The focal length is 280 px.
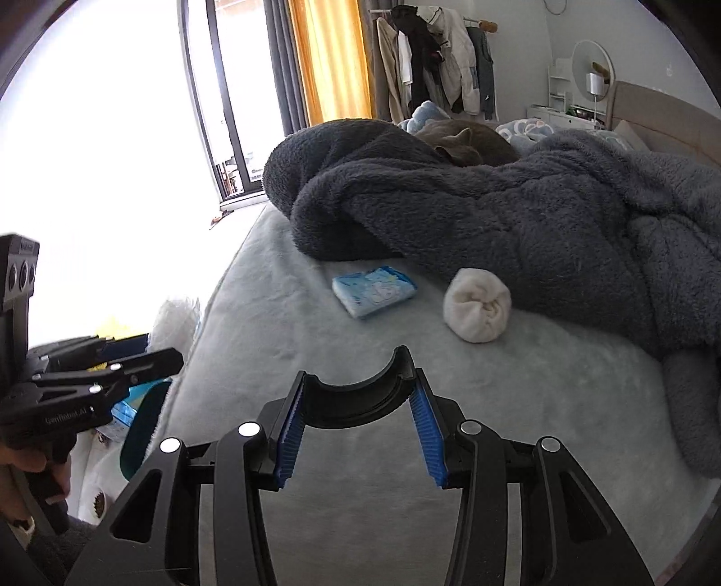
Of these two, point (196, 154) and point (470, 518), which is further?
point (196, 154)

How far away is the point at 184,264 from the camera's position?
1.450 metres

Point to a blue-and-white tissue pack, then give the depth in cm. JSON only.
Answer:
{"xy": [374, 291], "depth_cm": 26.8}

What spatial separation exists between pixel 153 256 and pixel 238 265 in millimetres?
1275

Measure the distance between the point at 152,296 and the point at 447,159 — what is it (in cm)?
148.0

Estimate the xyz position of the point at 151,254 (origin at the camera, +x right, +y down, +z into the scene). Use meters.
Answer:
(-1.144, -0.274, 1.183)

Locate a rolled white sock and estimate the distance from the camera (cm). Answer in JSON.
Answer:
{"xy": [478, 304], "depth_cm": 21.6}

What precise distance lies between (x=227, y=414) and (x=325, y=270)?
0.206 metres

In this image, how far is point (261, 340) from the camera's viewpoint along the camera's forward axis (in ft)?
0.807

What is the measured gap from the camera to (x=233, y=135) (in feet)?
5.902

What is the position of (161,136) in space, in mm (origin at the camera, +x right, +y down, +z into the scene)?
(-1283, -1085, 1195)

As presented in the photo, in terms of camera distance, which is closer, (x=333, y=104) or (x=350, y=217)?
(x=350, y=217)

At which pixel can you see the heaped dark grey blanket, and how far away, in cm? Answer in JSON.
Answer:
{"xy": [496, 217], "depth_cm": 26.1}

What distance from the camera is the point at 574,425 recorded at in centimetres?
14.2

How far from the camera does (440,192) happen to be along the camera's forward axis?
0.280 meters

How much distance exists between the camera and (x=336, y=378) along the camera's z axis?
208 mm

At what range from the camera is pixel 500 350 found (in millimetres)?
214

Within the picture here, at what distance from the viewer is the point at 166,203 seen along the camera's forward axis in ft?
4.361

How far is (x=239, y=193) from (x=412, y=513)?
2.543 m

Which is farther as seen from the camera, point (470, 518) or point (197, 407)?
point (197, 407)
